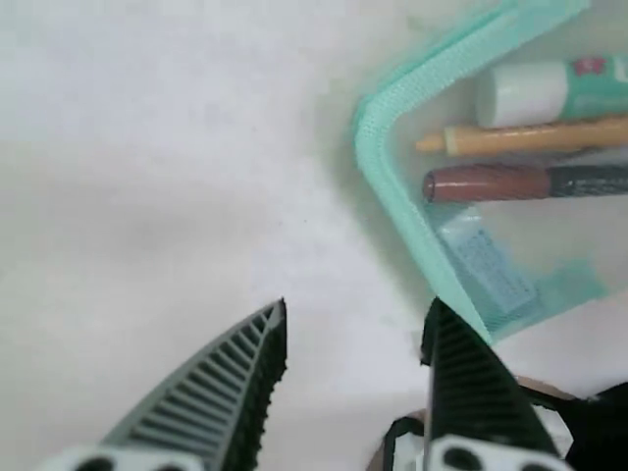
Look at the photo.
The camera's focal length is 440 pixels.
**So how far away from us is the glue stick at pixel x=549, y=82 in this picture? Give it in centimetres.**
15.4 cm

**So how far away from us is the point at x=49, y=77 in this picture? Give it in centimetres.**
14.7 cm

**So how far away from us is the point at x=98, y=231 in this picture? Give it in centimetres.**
17.6 cm

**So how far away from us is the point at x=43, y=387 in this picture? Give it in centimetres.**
21.8 cm

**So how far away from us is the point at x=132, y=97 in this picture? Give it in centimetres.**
15.2 cm

